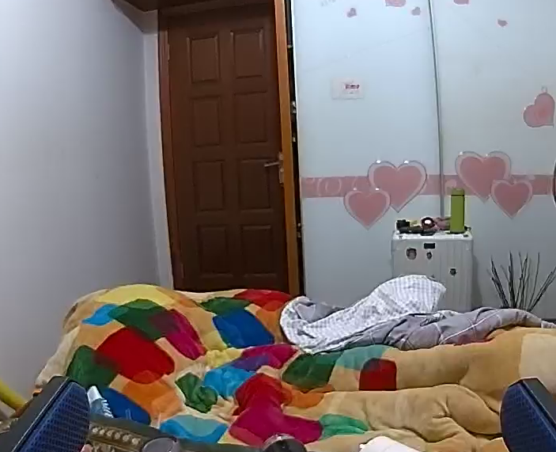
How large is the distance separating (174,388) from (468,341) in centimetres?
62.0

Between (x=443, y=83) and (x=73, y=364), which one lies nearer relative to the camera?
(x=73, y=364)

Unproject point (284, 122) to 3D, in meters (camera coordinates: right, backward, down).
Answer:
(0.029, -2.335, -0.501)

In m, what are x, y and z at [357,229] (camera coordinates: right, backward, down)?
(0.390, -2.375, 0.018)

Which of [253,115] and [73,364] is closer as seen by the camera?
[73,364]

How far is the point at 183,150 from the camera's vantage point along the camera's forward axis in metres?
3.102

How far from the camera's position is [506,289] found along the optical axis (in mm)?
2226

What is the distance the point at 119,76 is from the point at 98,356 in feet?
7.062

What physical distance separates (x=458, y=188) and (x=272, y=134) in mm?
1225

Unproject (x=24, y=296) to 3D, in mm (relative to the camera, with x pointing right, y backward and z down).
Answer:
(-1050, -1822, 281)

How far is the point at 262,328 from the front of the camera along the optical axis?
1.286 metres

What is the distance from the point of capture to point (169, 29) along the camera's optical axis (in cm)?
301.4

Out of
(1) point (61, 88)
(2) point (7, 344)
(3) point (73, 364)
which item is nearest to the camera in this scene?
(3) point (73, 364)

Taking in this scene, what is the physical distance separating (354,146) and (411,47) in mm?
569

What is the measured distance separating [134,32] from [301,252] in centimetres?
177.2

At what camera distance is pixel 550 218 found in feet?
7.092

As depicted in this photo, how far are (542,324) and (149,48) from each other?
2871mm

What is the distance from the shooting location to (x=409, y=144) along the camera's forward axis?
2.275 meters

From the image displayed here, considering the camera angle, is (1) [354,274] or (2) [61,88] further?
(1) [354,274]

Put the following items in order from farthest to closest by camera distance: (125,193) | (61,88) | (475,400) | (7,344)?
(125,193)
(61,88)
(7,344)
(475,400)

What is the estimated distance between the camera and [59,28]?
6.728 feet

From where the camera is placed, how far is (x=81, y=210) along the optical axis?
7.561ft

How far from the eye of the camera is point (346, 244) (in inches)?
94.32
